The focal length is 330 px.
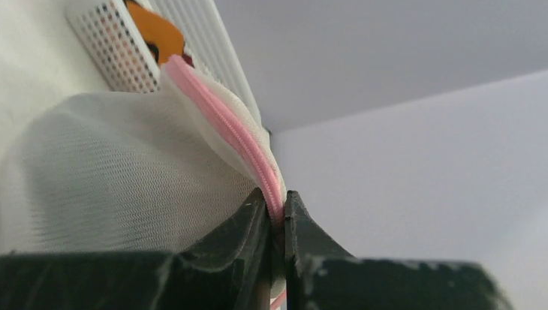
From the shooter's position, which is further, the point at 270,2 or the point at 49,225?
the point at 270,2

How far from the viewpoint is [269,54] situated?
0.75m

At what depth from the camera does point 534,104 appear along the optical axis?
32.45 inches

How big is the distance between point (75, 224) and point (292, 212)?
4.56 inches

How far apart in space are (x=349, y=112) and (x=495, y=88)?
1.349 feet

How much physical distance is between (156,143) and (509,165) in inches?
35.82

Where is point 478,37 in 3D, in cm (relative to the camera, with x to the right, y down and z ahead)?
(47.7, -27.3, 73.1)

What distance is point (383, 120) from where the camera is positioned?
97.3 cm

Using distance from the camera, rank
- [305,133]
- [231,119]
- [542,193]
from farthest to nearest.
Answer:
[305,133]
[542,193]
[231,119]

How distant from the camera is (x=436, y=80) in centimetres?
87.6

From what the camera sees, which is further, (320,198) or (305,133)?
(305,133)

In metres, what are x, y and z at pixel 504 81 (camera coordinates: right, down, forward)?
(0.647, -0.207, 0.877)

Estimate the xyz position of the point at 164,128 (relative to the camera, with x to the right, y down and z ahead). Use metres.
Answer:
(-0.055, -0.013, 0.166)

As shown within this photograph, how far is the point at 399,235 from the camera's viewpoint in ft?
2.73

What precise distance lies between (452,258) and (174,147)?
0.81 metres

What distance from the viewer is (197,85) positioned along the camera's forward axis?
14.7 cm

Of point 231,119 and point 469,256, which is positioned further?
point 469,256

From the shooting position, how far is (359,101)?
0.95 meters

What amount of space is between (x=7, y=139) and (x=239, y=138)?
312 mm

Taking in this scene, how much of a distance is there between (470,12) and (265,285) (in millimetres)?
780

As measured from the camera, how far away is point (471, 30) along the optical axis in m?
0.71

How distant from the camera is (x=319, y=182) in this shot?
0.98m

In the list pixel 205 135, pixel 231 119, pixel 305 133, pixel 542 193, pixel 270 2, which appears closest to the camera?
pixel 231 119
